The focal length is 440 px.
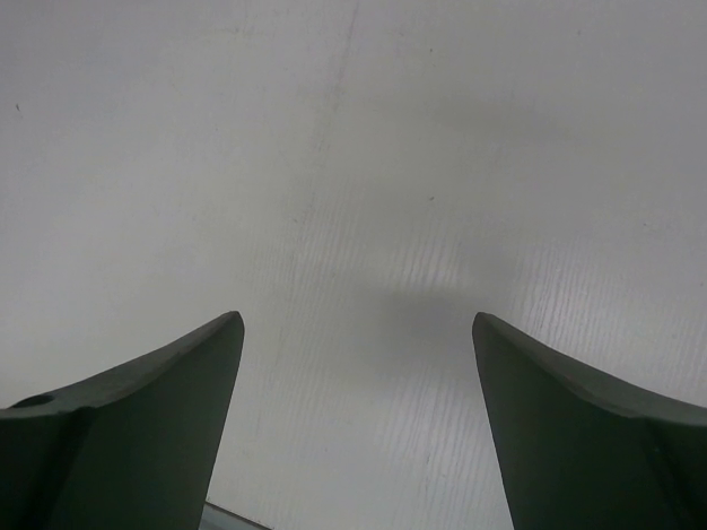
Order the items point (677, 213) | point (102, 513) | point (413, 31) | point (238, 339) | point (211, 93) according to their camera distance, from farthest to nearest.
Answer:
1. point (211, 93)
2. point (413, 31)
3. point (677, 213)
4. point (238, 339)
5. point (102, 513)

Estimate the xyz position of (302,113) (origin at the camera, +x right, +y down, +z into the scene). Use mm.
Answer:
(-37, -110, 323)

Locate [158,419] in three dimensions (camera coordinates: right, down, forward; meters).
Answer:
(-0.040, 0.032, 0.090)

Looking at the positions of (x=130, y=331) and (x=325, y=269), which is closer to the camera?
(x=325, y=269)

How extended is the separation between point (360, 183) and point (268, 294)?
10.4cm

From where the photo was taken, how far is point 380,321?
11.93 inches

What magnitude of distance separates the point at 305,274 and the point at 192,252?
0.311 ft

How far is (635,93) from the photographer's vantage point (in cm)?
26.4

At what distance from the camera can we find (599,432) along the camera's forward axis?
7.4cm

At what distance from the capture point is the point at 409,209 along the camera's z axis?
0.982 ft

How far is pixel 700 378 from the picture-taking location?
0.25 metres

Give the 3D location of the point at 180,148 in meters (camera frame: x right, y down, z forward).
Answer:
(-0.136, -0.091, 0.350)

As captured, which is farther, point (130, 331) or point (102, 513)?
point (130, 331)

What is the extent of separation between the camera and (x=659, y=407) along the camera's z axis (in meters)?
0.08

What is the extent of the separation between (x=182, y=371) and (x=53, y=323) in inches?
13.94

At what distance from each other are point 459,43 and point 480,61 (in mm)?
20

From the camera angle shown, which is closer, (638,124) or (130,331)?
(638,124)

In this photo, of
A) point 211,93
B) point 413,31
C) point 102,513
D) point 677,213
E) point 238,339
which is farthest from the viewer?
point 211,93

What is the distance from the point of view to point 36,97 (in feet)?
1.28

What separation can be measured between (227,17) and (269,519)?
0.38 meters

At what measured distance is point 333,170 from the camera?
0.32 m

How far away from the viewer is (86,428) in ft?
0.22

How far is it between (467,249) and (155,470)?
23.5 cm
